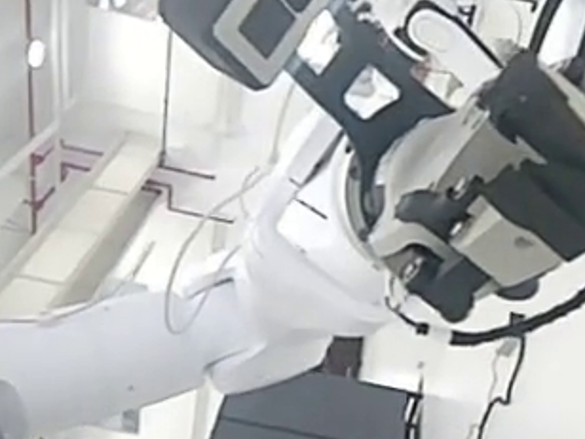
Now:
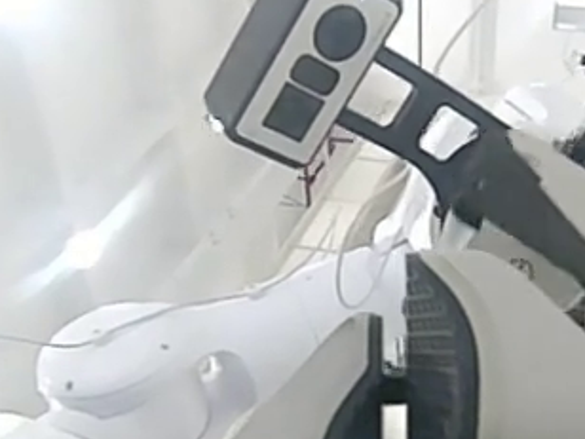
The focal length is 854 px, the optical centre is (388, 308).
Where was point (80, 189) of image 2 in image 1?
out of view
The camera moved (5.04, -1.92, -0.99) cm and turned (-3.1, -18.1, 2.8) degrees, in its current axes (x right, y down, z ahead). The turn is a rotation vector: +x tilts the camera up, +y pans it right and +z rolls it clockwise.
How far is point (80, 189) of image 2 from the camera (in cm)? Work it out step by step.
In image 1: out of view, so can't triangulate
Depth by eye ≈ 547.7 cm
